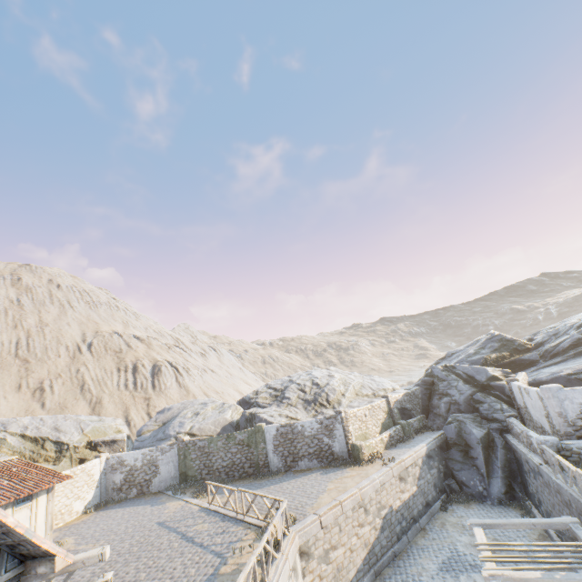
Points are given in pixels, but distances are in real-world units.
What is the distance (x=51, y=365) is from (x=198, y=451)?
41.6 metres

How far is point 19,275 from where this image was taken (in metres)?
69.5

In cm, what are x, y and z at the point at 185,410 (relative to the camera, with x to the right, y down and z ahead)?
(-992, 1129, 2748)

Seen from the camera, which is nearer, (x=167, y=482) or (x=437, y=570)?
(x=437, y=570)

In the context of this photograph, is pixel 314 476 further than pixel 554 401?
Yes

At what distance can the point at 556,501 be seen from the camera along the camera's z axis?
40.6 feet

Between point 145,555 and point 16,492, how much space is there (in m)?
6.69

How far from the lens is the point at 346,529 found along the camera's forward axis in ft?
42.5

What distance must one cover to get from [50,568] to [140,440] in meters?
22.5

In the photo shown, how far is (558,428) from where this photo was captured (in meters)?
13.2

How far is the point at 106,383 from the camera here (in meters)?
46.8

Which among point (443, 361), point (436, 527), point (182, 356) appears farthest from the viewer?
point (182, 356)

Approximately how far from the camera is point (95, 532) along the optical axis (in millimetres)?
15625

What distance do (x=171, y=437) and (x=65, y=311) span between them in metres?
58.5

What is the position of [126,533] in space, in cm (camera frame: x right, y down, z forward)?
(-828, 1223, 1469)

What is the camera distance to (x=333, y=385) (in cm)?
2995

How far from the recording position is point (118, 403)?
43.2 meters

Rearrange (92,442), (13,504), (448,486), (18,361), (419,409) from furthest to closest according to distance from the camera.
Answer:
(18,361) > (419,409) > (92,442) > (448,486) > (13,504)

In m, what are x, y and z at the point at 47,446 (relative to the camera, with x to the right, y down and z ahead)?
(-18.35, 11.70, 21.95)

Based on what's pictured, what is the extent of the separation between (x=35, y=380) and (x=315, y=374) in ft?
138

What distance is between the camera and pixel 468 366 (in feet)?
78.5

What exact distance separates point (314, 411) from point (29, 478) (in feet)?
63.1

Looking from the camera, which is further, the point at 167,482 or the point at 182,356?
the point at 182,356
